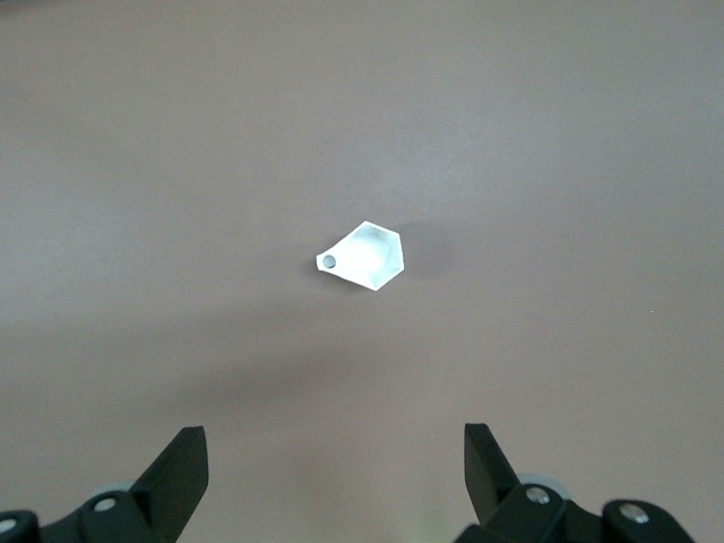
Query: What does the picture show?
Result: A small, pale, flat-sided piece with a hole near one end lies on a plain greyish surface, with two black gripper fingers at the bottom edge.
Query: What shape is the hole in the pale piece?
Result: Round
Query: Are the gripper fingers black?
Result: Yes, both gripper fingers are black.
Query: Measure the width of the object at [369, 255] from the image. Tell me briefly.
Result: Looks like 97 millimetres.
